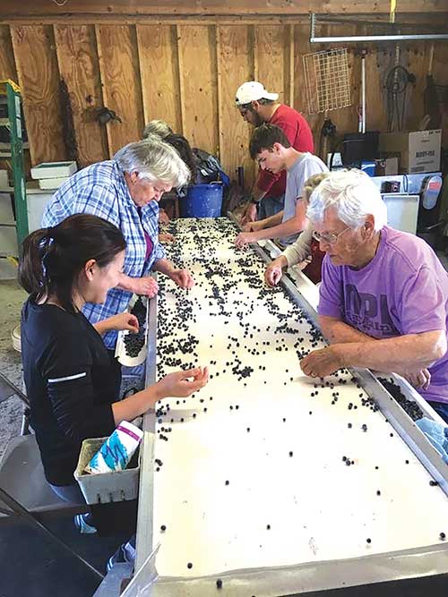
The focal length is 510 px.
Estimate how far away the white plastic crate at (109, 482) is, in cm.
119.1
